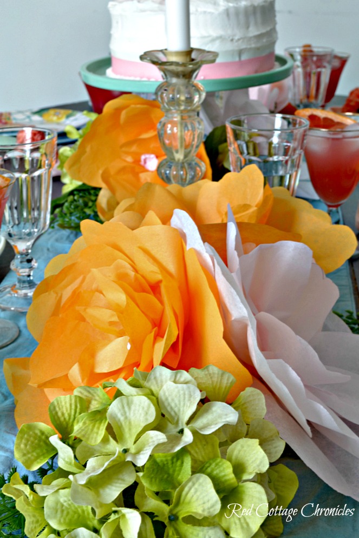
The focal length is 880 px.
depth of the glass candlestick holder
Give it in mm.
About 956 mm.

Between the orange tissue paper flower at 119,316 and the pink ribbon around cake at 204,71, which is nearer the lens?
The orange tissue paper flower.

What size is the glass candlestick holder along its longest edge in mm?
About 145 mm.

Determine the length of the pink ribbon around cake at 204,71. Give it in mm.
About 204 mm.

